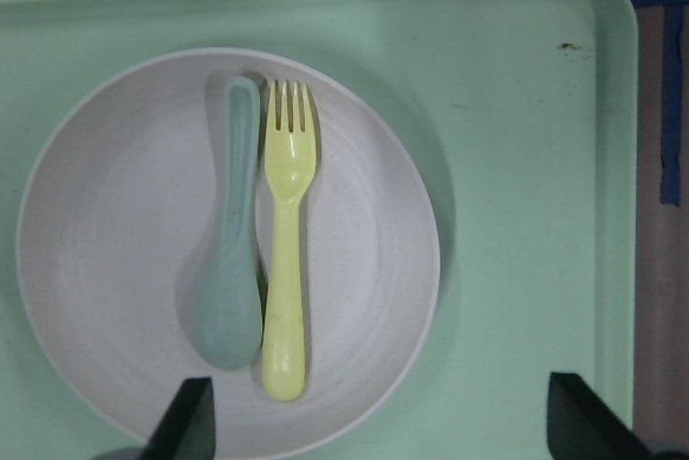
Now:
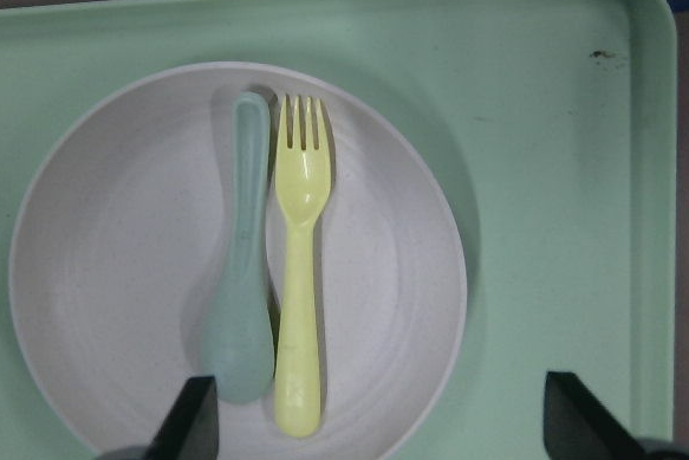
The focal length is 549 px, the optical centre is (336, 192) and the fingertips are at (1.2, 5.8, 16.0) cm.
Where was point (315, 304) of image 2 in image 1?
[300, 276]
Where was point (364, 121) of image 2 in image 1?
[347, 106]
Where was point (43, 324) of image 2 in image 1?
[46, 291]
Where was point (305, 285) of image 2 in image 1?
[291, 258]
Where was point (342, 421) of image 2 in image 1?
[324, 385]
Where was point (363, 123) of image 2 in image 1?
[346, 108]
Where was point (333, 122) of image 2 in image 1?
[319, 106]
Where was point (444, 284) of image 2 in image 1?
[420, 259]
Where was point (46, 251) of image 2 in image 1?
[50, 223]
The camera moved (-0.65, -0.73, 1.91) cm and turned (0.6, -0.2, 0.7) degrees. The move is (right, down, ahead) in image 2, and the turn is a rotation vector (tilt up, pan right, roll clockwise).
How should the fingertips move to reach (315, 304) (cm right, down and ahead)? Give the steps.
Same point in image 1: (300, 276)
Lens distortion: small
Corrected for the turn = (300, 276) rotated by (-0.6, 0.2, -0.7) degrees = (303, 282)
Shift in y = 282 - 304 = -22 px
Pixels from centre = 282 - 192 = 90 px
Depth = (focal length * move down - pixels from centre * move ahead) / shift = (549 * (-0.73) - 90 * 1.91) / (-22) = (-400.77 - 171.9) / (-22) = -572.67 / (-22) = 26.0 cm
Right of the camera = (x - centre x) * depth / focal length = (315 - 336) * 26.0 / 549 = -1.0 cm
Down from the camera = (y - centre y) * depth / focal length = (304 - 192) * 26.0 / 549 = 5.3 cm
From the fingertips = (right, down, depth) - fingertips = (-1.0, 5.3, 26.0) - (1.2, 5.8, 16.0) = (-2.2, -0.5, 10.0) cm
Between the fingers? no
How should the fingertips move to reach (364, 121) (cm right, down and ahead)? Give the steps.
Same point in image 1: (347, 106)
Lens distortion: small
Corrected for the turn = (347, 106) rotated by (-0.6, 0.2, -0.7) degrees = (348, 112)
Shift in x = 348 - 364 = -16 px
Pixels from centre = 348 - 336 = 12 px
Depth = (focal length * move right - pixels from centre * move ahead) / shift = (549 * (-0.65) - 12 * 1.91) / (-16) = (-356.85 - 22.92) / (-16) = -379.77 / (-16) = 23.7 cm
Right of the camera = (x - centre x) * depth / focal length = (364 - 336) * 23.7 / 549 = 1.2 cm
Down from the camera = (y - centre y) * depth / focal length = (121 - 192) * 23.7 / 549 = -3.1 cm
From the fingertips = (right, down, depth) - fingertips = (1.2, -3.1, 23.7) - (1.2, 5.8, 16.0) = (0.0, -8.9, 7.7) cm
Between the fingers? no
